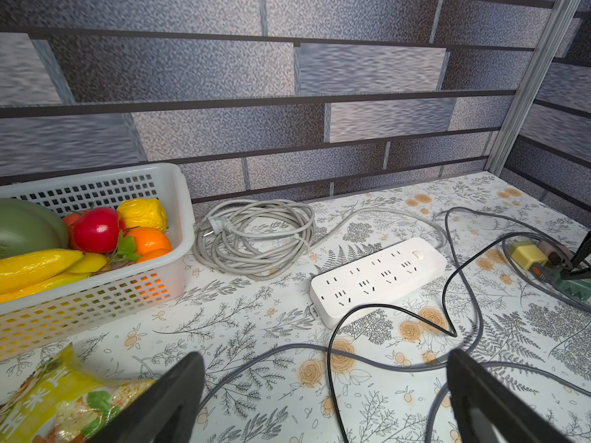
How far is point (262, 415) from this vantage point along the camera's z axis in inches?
10.72

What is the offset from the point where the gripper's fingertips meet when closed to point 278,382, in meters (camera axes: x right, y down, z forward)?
(-0.029, 0.127, 0.201)

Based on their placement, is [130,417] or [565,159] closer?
[130,417]

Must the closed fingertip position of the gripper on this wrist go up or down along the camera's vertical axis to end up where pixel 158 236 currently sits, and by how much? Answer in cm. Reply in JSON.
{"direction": "up", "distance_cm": 2.9}

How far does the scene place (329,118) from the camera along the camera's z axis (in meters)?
0.537

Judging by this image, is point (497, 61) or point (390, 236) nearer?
point (390, 236)

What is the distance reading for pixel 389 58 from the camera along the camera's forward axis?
50.0 cm

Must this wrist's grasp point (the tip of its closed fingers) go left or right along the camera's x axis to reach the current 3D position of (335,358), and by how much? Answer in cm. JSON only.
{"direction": "right", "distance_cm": 4.1}

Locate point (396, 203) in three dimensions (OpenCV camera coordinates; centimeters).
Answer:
(24.3, -4.0, 57.2)

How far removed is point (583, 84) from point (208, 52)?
816mm

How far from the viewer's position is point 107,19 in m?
0.375

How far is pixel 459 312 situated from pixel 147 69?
23.42 inches

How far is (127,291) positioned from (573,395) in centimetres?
54.7

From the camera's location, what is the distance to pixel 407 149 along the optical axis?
2.076 ft

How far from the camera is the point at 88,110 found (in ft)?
1.399

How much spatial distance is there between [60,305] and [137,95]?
0.306 metres

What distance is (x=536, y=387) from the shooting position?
27.1cm

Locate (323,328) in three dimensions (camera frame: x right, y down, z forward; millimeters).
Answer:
(41, 139, 344)

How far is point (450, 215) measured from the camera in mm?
531

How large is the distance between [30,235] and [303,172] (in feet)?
1.440

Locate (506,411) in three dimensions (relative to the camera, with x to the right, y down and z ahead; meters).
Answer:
(0.053, 0.045, 0.057)

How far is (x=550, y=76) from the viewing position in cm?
56.7

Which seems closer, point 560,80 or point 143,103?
point 143,103

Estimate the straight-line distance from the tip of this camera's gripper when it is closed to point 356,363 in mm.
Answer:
250

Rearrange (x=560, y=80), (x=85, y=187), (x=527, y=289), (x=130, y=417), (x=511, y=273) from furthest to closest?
(x=560, y=80)
(x=85, y=187)
(x=511, y=273)
(x=527, y=289)
(x=130, y=417)

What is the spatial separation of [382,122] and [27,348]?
67.8 centimetres

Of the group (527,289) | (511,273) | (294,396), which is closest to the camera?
(294,396)
